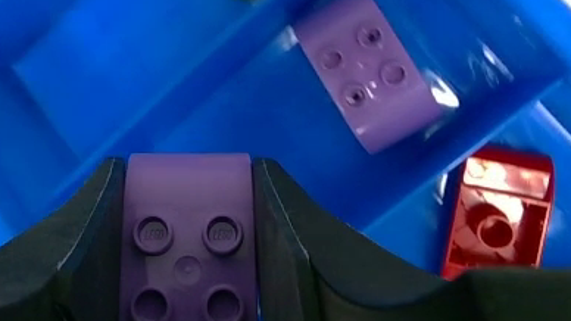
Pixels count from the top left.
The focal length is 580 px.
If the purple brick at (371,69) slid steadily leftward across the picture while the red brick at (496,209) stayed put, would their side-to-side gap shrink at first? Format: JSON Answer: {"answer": "no"}
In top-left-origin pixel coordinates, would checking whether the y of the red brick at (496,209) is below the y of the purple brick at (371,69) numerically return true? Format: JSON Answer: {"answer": "no"}
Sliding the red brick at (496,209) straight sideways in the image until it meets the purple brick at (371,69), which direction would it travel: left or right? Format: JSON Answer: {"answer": "left"}
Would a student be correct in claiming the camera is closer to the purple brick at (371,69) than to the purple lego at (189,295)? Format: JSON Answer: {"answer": "no"}
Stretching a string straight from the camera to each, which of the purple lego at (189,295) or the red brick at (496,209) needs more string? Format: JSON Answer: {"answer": "the red brick"}
